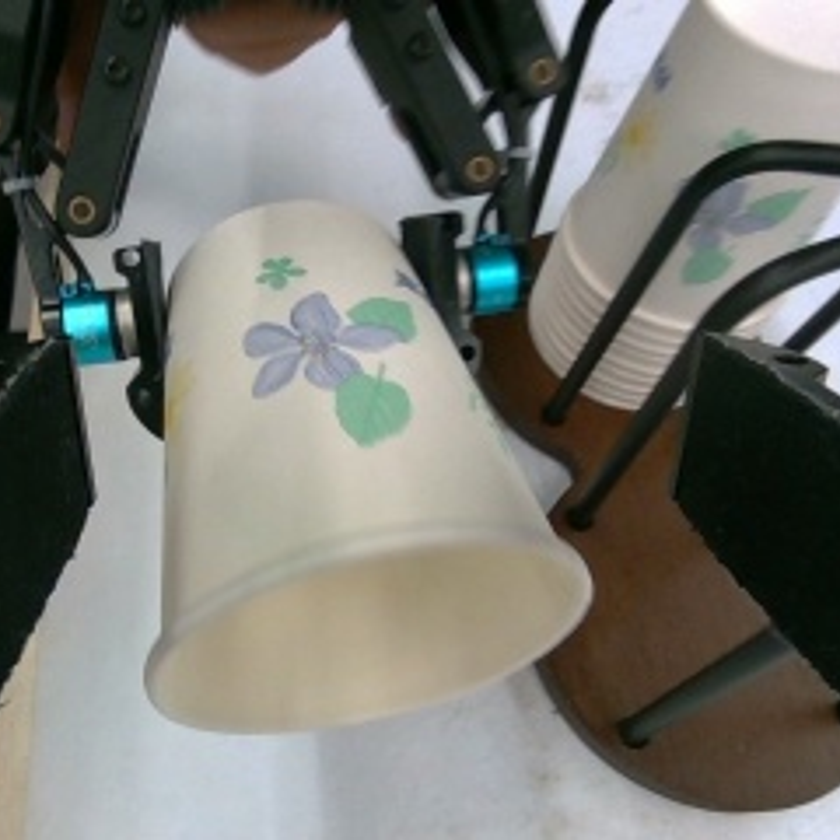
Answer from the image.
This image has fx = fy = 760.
### Is the cup too wide for a 4 centimeters grip?
1. No
2. Yes
2

### The cup stays put; if you carried the brown wooden stand near [761, 754] there, would you move it right or left across the image?
1. right
2. left
2

### depth check: moving the brown wooden stand near [761, 754] to the cup, does it go closer to the camera or farther from it?
1. farther
2. closer
2

### To get the brown wooden stand near [761, 754] onto the cup, is the required image direction down or up?
1. up
2. down
1

